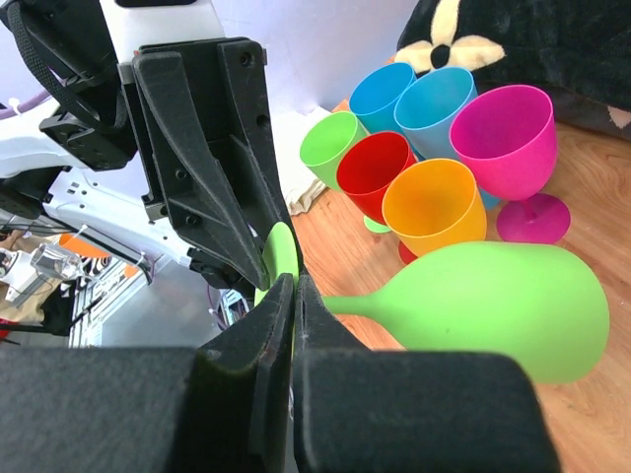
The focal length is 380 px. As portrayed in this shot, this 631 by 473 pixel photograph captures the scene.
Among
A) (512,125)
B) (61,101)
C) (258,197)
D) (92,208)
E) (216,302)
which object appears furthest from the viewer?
(216,302)

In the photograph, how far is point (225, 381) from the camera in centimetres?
4.2

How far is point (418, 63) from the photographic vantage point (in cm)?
50.2

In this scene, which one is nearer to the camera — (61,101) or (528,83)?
(61,101)

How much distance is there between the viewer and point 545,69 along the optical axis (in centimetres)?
38.3

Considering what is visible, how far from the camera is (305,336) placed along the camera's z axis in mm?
85

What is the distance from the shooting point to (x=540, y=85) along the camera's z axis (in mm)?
398

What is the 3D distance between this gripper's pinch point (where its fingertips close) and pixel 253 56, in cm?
12.2

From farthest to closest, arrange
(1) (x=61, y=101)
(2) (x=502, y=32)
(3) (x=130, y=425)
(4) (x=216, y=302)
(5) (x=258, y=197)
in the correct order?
1. (4) (x=216, y=302)
2. (2) (x=502, y=32)
3. (1) (x=61, y=101)
4. (5) (x=258, y=197)
5. (3) (x=130, y=425)

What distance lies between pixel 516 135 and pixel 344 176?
0.17 meters

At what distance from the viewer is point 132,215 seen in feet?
1.67

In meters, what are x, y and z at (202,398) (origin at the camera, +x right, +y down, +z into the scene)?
(-0.010, 0.015, 0.036)

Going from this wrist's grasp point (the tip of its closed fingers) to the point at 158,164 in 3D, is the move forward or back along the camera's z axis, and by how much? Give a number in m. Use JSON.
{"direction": "forward", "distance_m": 0.051}

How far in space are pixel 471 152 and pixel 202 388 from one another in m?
0.39

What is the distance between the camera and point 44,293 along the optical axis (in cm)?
126.6

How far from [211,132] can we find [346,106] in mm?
610

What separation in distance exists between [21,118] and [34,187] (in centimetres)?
13.7

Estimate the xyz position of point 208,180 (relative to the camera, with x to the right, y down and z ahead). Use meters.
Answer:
(-0.050, -0.026, 0.184)

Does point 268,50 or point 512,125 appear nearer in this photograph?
point 512,125

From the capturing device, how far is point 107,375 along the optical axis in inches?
1.25

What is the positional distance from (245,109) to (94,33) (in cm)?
11.0

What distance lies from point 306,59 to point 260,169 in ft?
2.11

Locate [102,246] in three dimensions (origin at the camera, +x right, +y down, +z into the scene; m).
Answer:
(-0.429, 0.026, 0.776)

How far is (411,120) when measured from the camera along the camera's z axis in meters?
0.42

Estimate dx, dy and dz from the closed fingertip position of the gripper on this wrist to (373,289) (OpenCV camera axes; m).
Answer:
(0.088, 0.054, 0.365)

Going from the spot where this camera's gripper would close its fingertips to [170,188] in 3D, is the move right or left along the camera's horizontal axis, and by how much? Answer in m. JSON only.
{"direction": "left", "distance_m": 0.072}

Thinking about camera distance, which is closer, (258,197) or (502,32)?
(258,197)
